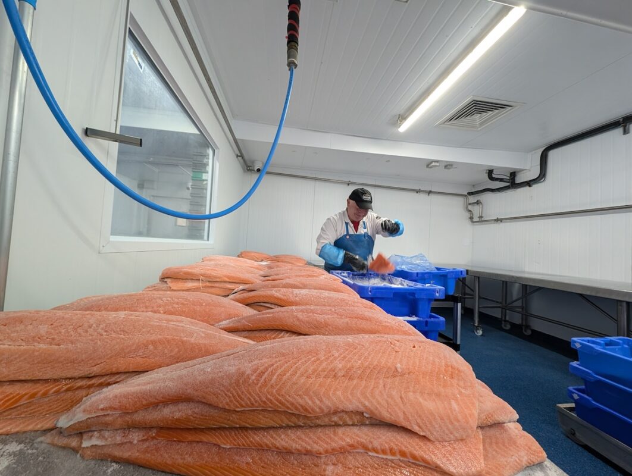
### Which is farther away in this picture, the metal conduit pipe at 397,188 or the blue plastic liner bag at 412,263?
the metal conduit pipe

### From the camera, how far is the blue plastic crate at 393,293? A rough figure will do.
approximately 1.6m

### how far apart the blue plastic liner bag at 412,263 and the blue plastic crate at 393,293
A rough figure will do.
approximately 1.0m

